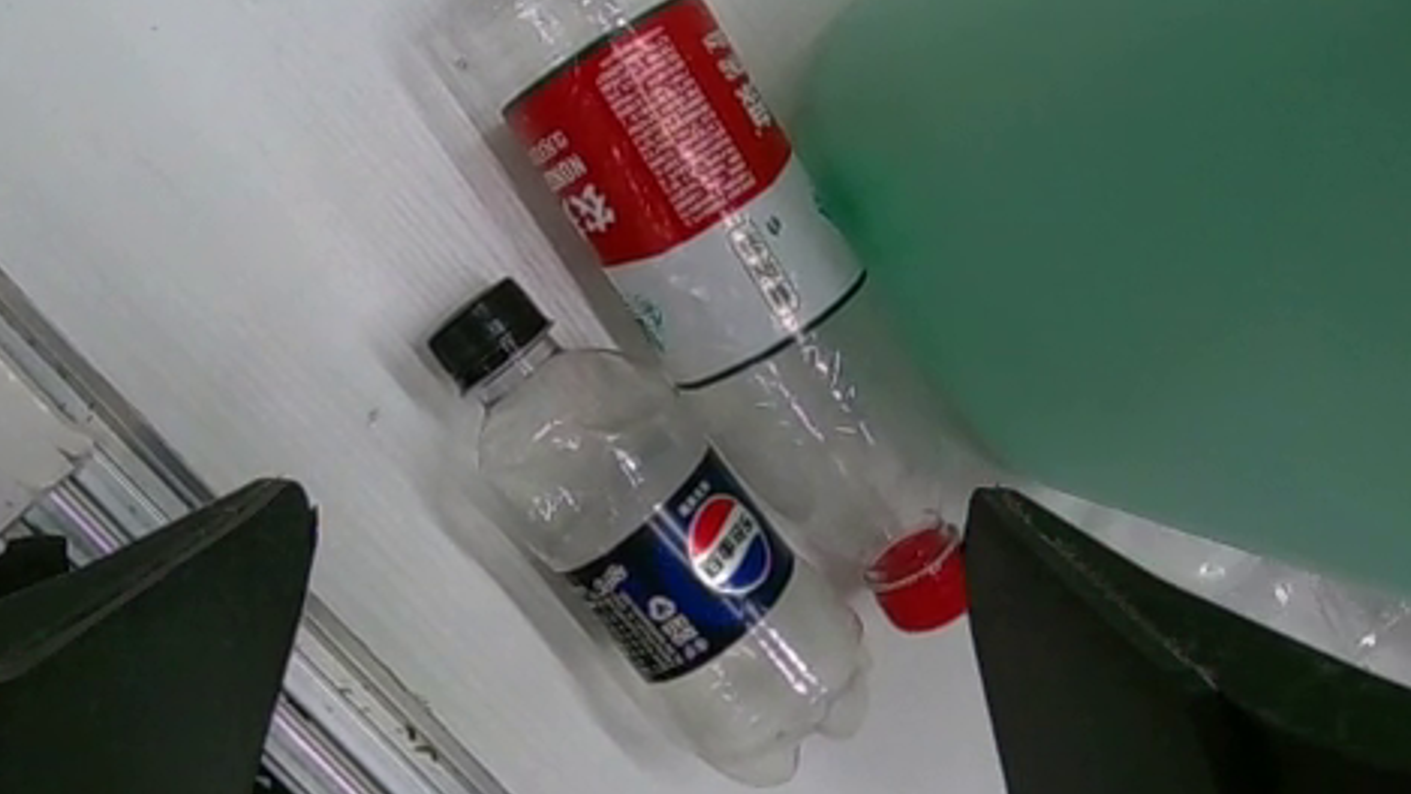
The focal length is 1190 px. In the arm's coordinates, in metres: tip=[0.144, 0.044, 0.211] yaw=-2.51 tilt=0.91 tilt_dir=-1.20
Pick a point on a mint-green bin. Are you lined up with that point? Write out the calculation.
Mint-green bin: pixel (1231, 154)
Going straight down, the gripper lands at: (440, 425)
Error right in the picture ≈ 0.103 m
Error up in the picture ≈ 0.051 m
Picture right, in the arm's axes = (cos(yaw), sin(yaw)) = (cos(-2.51), sin(-2.51)) = (-0.807, -0.590)
Picture up, in the arm's axes = (-sin(yaw), cos(yaw)) = (0.590, -0.807)
Move = error right × picture right + error up × picture up = 0.103 × (-0.807, -0.590) + 0.051 × (0.590, -0.807) = (-0.053, -0.102) m
Target = tip + move = (0.144, 0.044) + (-0.053, -0.102) = (0.091, -0.058) m
Distance to move = √((-0.053)² + (-0.102)²) = 0.115 m
Lined up (within 0.02 m)? 0.115 ≥ 0.02, so no
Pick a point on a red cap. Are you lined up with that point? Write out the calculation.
Red cap: pixel (919, 584)
Going straight down, the gripper lands at: (440, 425)
Error right in the picture ≈ 0.135 m
Error up in the picture ≈ -0.048 m
Picture right, in the arm's axes = (cos(yaw), sin(yaw)) = (cos(-2.51), sin(-2.51)) = (-0.807, -0.590)
Picture up, in the arm's axes = (-sin(yaw), cos(yaw)) = (0.590, -0.807)
Move = error right × picture right + error up × picture up = 0.135 × (-0.807, -0.590) + (-0.048) × (0.590, -0.807) = (-0.137, -0.041) m
Target = tip + move = (0.144, 0.044) + (-0.137, -0.041) = (0.007, 0.003) m
Distance to move = √((-0.137)² + (-0.041)²) = 0.143 m
Lined up (within 0.02 m)? 0.143 ≥ 0.02, so no
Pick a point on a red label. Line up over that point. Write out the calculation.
Red label: pixel (651, 133)
Going straight down, the gripper lands at: (440, 425)
Error right in the picture ≈ 0.047 m
Error up in the picture ≈ 0.077 m
Picture right, in the arm's axes = (cos(yaw), sin(yaw)) = (cos(-2.51), sin(-2.51)) = (-0.807, -0.590)
Picture up, in the arm's axes = (-sin(yaw), cos(yaw)) = (0.590, -0.807)
Move = error right × picture right + error up × picture up = 0.047 × (-0.807, -0.590) + 0.077 × (0.590, -0.807) = (0.008, -0.090) m
Target = tip + move = (0.144, 0.044) + (0.008, -0.090) = (0.152, -0.046) m
Distance to move = √(0.008² + (-0.090)²) = 0.090 m
Lined up before the move (within 0.02 m)? 0.090 ≥ 0.02, so no
